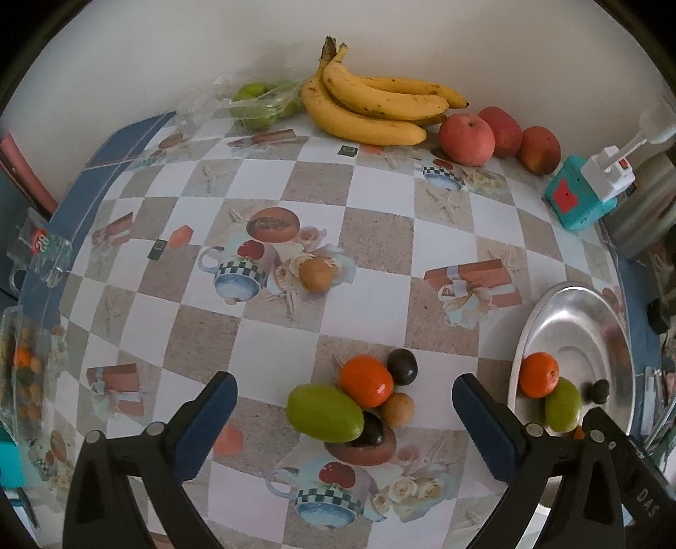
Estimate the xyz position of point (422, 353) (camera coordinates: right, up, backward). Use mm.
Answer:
(62, -43, -191)

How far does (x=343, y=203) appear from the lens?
0.236 meters

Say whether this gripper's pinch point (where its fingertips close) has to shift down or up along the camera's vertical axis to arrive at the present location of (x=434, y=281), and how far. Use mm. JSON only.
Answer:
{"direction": "up", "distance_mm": 48}

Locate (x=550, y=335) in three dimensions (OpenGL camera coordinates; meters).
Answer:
(0.203, -0.038, -0.192)

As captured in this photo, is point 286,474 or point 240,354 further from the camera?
point 240,354

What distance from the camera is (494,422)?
0.070m

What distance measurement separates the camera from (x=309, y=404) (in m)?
0.146

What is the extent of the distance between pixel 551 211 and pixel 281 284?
1.164ft

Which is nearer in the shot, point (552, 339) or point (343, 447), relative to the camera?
point (343, 447)

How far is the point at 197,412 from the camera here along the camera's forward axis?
73 millimetres

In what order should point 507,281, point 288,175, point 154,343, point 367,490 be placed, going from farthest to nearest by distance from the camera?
point 288,175
point 507,281
point 154,343
point 367,490

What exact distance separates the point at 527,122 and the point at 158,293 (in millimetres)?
564

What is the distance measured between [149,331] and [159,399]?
0.207 ft

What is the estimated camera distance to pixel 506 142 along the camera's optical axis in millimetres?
252

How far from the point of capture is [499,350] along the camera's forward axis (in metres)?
0.191

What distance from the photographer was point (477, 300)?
205mm

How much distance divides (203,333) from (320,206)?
0.156 m

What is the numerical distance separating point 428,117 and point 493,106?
0.422 feet

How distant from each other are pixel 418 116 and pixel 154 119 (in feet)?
1.718

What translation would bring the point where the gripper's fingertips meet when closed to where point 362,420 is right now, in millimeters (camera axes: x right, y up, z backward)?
(12, -38, -10)

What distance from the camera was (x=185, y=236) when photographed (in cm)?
22.6

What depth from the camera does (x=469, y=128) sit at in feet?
0.741

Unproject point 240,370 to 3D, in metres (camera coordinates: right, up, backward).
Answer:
(-0.078, -0.056, -0.183)

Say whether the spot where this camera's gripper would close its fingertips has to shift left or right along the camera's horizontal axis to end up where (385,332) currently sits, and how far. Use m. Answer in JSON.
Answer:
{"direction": "right", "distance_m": 0.033}

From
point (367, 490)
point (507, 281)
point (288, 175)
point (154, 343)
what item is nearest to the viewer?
point (367, 490)

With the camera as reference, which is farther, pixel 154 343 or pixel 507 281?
pixel 507 281

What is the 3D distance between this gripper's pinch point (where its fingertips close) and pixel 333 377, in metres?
0.059
